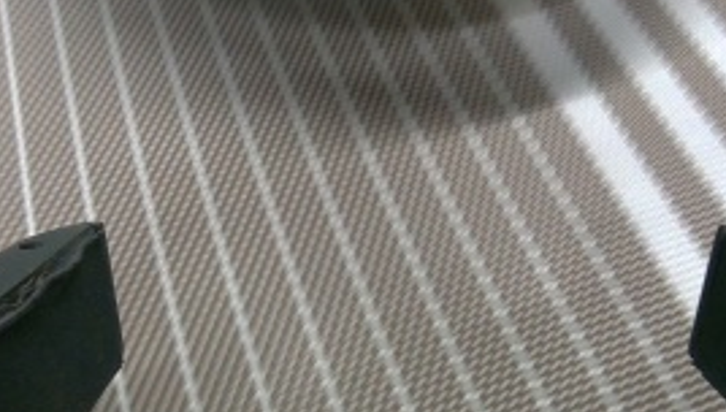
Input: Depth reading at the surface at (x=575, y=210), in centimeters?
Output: 13.3 centimeters
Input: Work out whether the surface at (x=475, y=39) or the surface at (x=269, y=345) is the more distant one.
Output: The surface at (x=475, y=39)
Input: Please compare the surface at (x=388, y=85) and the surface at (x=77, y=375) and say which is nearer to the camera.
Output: The surface at (x=77, y=375)
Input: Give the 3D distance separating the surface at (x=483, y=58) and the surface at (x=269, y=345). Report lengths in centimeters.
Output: 9.1 centimeters
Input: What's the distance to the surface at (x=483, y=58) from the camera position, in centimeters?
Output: 15.5 centimeters
